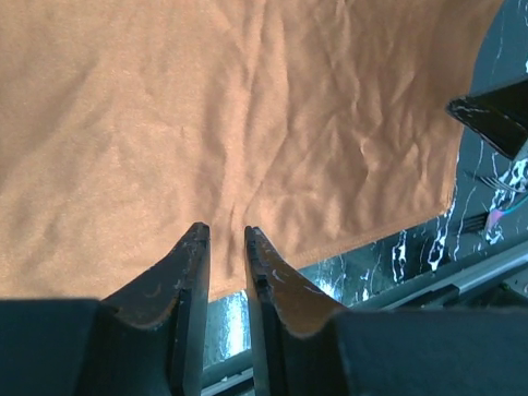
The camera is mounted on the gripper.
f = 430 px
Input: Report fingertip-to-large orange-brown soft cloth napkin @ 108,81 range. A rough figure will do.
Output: Around 12 centimetres to the large orange-brown soft cloth napkin @ 108,81.
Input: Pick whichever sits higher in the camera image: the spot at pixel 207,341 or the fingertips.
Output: In the camera image, the fingertips appear higher than the spot at pixel 207,341.
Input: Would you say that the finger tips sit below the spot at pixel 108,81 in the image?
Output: Yes.
